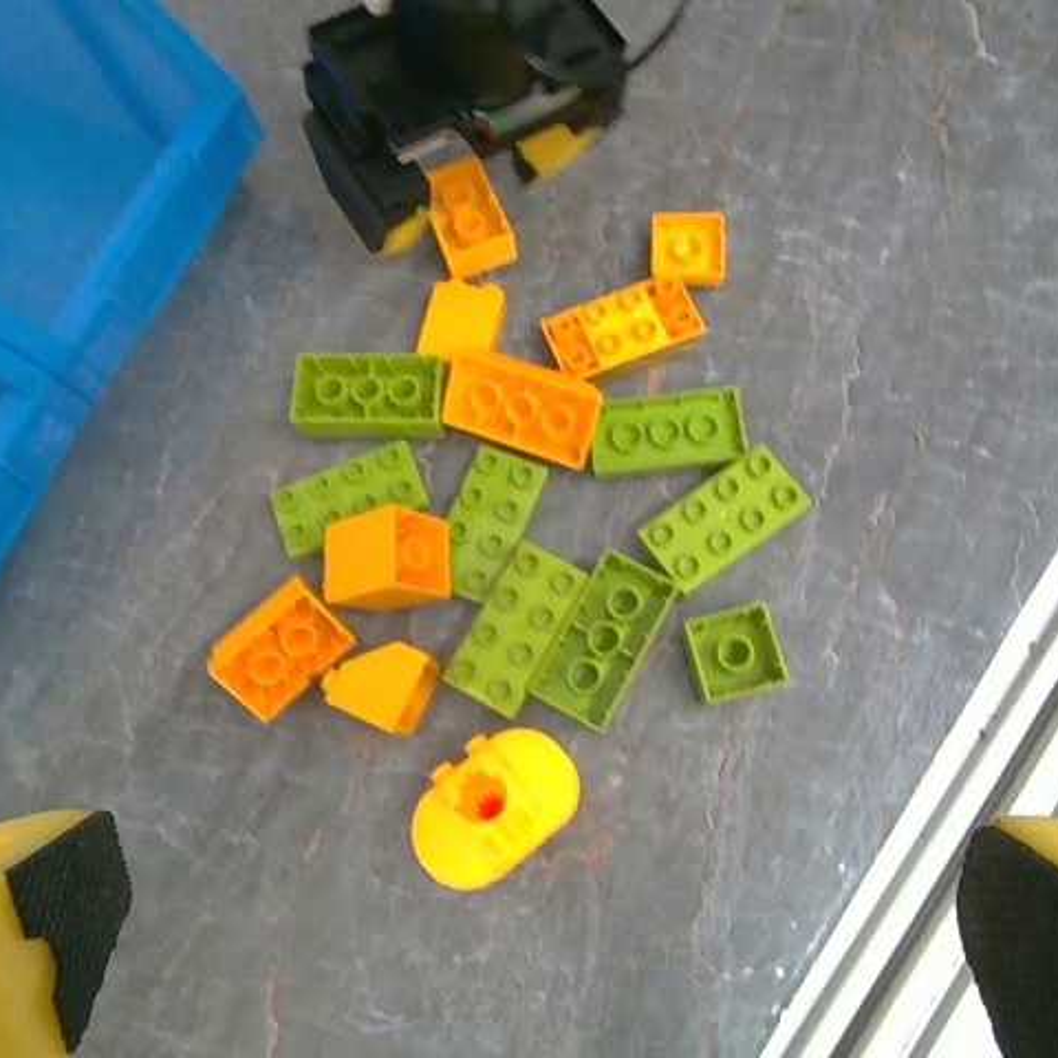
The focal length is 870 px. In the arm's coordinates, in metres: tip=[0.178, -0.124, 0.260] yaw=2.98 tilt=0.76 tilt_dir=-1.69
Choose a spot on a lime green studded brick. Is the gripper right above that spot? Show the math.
Lime green studded brick: at (525, 611)
Where the gripper would land: (580, 819)
Error right in the image: about -0.020 m
Error up in the image: about 0.077 m
Image right, in the arm's axes = (cos(yaw), sin(yaw)) = (cos(2.98), sin(2.98)) = (-0.987, 0.161)
Image up, in the arm's axes = (-sin(yaw), cos(yaw)) = (-0.161, -0.987)
Move = error right * image right + error up * image up = -0.020 * (-0.987, 0.161) + 0.077 * (-0.161, -0.987) = (0.007, -0.079) m
New position = tip + move = (0.178, -0.124) + (0.007, -0.079) = (0.185, -0.203) m
Length of the move = sqrt(0.007^2 + (-0.079)^2) = 0.079 m
Lined up (within 0.02 m)? 0.079 >= 0.02, so no
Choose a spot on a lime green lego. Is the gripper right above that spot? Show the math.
Lime green lego: at (741, 508)
Where the gripper would land: (580, 819)
Error right in the image: about 0.066 m
Error up in the image: about 0.117 m
Image right, in the arm's axes = (cos(yaw), sin(yaw)) = (cos(2.98), sin(2.98)) = (-0.987, 0.161)
Image up, in the arm's axes = (-sin(yaw), cos(yaw)) = (-0.161, -0.987)
Move = error right * image right + error up * image up = 0.066 * (-0.987, 0.161) + 0.117 * (-0.161, -0.987) = (-0.084, -0.105) m
New position = tip + move = (0.178, -0.124) + (-0.084, -0.105) = (0.094, -0.229) m
Length of the move = sqrt((-0.084)^2 + (-0.105)^2) = 0.134 m
Lined up (within 0.02 m)? 0.134 >= 0.02, so no
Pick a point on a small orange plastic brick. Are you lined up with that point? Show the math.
Small orange plastic brick: at (289, 640)
Where the gripper would land: (580, 819)
Error right in the image: about -0.113 m
Error up in the image: about 0.068 m
Image right, in the arm's axes = (cos(yaw), sin(yaw)) = (cos(2.98), sin(2.98)) = (-0.987, 0.161)
Image up, in the arm's axes = (-sin(yaw), cos(yaw)) = (-0.161, -0.987)
Move = error right * image right + error up * image up = -0.113 * (-0.987, 0.161) + 0.068 * (-0.161, -0.987) = (0.101, -0.085) m
New position = tip + move = (0.178, -0.124) + (0.101, -0.085) = (0.279, -0.209) m
Length of the move = sqrt(0.101^2 + (-0.085)^2) = 0.132 m
Lined up (within 0.02 m)? 0.132 >= 0.02, so no
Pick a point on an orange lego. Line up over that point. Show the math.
Orange lego: at (521, 406)
Where the gripper would land: (580, 819)
Error right in the image: about -0.021 m
Error up in the image: about 0.164 m
Image right, in the arm's axes = (cos(yaw), sin(yaw)) = (cos(2.98), sin(2.98)) = (-0.987, 0.161)
Image up, in the arm's axes = (-sin(yaw), cos(yaw)) = (-0.161, -0.987)
Move = error right * image right + error up * image up = -0.021 * (-0.987, 0.161) + 0.164 * (-0.161, -0.987) = (-0.006, -0.165) m
New position = tip + move = (0.178, -0.124) + (-0.006, -0.165) = (0.172, -0.289) m
Length of the move = sqrt((-0.006)^2 + (-0.165)^2) = 0.165 m
Lined up before the move (within 0.02 m)? 0.165 >= 0.02, so no
